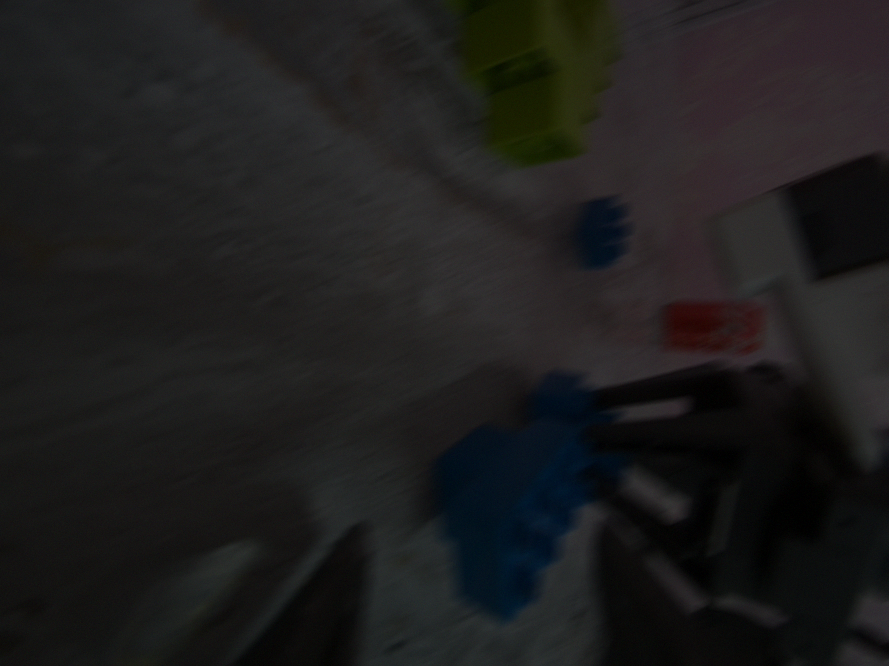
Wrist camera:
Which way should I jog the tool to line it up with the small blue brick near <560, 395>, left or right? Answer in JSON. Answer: {"answer": "right"}
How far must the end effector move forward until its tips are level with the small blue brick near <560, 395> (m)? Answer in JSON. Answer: {"answer_m": 0.081}
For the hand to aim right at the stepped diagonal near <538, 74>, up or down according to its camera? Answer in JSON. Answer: {"answer": "up"}
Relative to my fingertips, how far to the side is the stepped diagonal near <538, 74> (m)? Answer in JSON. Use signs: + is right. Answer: {"right_m": 0.021}
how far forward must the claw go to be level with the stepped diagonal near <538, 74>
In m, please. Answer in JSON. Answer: {"answer_m": 0.105}
